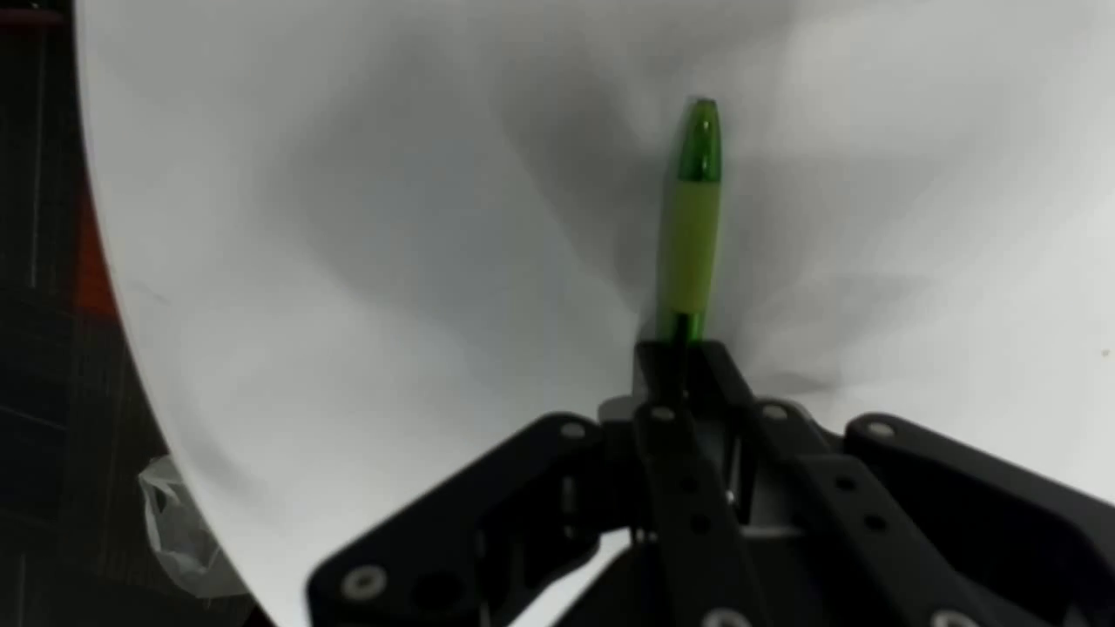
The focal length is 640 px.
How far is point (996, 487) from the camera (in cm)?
10.3
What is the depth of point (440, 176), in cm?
15.0
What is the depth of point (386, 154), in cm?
14.8
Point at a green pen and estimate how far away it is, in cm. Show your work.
Pixel: (691, 220)
Edges: (679, 341), (701, 99)
Size in pixels = √((701 - 679)² + (341 - 99)²) = 243 px
Actual size ≈ 5.7 cm
Depth = focal length × actual size / size in pixels = 640 × 5.7 / 243 = 15.0 cm
